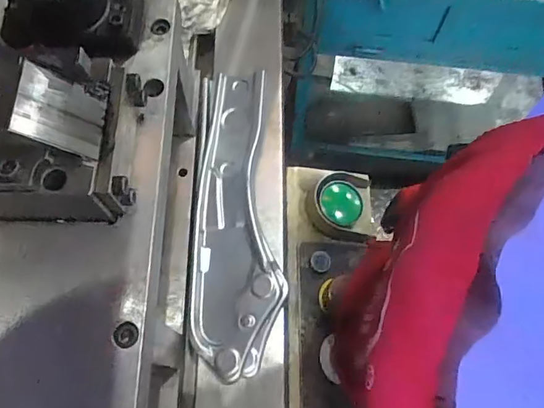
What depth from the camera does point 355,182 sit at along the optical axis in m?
0.696

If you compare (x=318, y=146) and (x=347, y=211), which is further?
(x=318, y=146)

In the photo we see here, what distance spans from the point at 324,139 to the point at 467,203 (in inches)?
51.55

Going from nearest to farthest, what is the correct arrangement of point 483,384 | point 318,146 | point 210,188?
point 483,384 → point 210,188 → point 318,146

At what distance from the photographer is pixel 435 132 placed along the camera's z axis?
161.5cm

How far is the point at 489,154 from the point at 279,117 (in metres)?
0.429

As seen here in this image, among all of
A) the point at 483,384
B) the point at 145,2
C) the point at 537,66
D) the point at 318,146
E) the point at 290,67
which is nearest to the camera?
the point at 483,384

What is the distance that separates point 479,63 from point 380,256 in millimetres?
843

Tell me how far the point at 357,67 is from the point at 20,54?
4.771 feet

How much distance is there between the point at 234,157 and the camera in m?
0.667

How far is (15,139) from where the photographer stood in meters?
0.342

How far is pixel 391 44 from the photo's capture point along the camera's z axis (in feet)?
3.655

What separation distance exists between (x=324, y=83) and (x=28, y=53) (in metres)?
1.410

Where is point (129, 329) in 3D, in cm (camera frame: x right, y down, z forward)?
(-11.8, 10.4, 38.3)

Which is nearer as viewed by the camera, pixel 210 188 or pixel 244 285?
pixel 244 285

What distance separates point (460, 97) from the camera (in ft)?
5.477

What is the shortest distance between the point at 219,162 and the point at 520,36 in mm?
807

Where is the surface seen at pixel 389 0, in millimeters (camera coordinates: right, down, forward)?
(248, -429, 976)

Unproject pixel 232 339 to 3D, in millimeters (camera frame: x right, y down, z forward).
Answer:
(-48, 165, 562)

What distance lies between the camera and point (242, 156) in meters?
0.669

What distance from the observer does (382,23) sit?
40.92 inches

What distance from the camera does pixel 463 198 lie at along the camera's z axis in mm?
310

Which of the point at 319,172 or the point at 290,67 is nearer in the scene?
the point at 319,172
